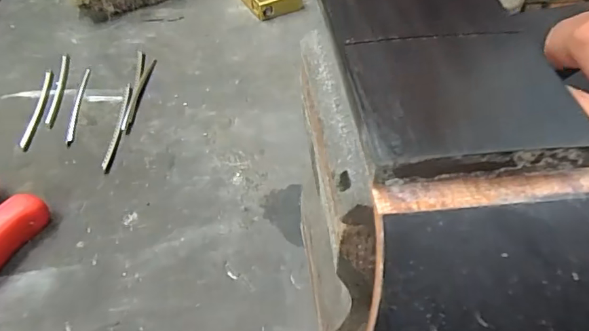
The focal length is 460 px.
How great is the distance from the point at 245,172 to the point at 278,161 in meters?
0.02

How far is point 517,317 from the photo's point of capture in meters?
0.07

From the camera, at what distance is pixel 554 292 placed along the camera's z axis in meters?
0.07

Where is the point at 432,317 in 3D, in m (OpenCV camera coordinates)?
(0.021, 0.024, 0.071)

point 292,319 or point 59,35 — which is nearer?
point 292,319

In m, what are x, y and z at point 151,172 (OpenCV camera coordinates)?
(-0.074, 0.004, 0.235)

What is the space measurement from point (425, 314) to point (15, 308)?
0.591 feet

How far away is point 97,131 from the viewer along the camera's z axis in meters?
0.26

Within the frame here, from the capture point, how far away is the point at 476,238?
0.251ft

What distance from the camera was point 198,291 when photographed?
18.9cm

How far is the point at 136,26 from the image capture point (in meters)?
0.33

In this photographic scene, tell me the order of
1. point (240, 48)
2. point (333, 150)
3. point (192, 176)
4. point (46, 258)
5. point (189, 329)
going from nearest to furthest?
point (333, 150) < point (189, 329) < point (46, 258) < point (192, 176) < point (240, 48)

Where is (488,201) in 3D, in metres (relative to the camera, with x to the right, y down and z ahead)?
(0.034, 0.006, 0.080)

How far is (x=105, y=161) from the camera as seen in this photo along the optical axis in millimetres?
237

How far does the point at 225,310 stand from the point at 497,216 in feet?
0.43

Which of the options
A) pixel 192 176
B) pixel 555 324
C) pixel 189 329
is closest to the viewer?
pixel 555 324

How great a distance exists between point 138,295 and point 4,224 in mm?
65

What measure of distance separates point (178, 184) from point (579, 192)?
184 millimetres

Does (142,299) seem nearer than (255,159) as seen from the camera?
Yes

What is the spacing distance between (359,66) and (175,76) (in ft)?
0.70

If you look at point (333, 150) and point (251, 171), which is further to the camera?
point (251, 171)

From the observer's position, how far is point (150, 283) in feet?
0.63

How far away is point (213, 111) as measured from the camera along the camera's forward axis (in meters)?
0.26
